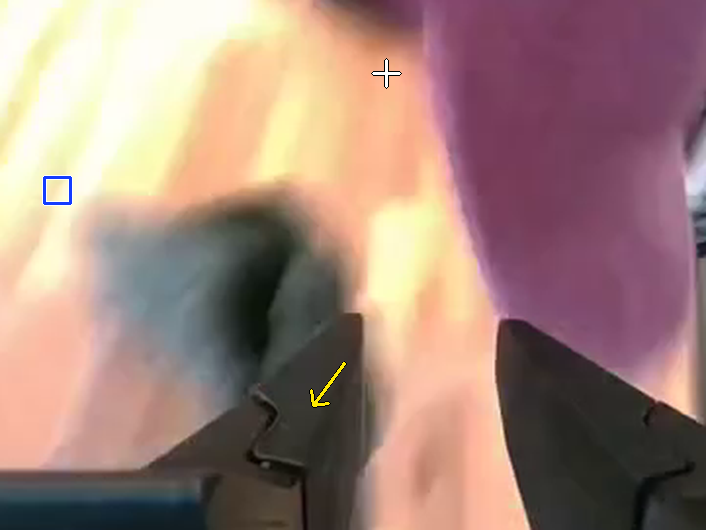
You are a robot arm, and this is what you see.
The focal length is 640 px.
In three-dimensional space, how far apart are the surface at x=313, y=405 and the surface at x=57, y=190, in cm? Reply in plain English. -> In the real scene, the surface at x=313, y=405 and the surface at x=57, y=190 are separated by 43.5 cm, point to point.
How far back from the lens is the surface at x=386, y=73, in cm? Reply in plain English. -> By my estimate, the surface at x=386, y=73 is 59.6 cm from the camera.
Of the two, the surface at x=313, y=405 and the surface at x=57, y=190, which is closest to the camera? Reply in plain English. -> Comparing the surface at x=313, y=405 and the surface at x=57, y=190, the smaller distance from the camera belongs to the surface at x=313, y=405.
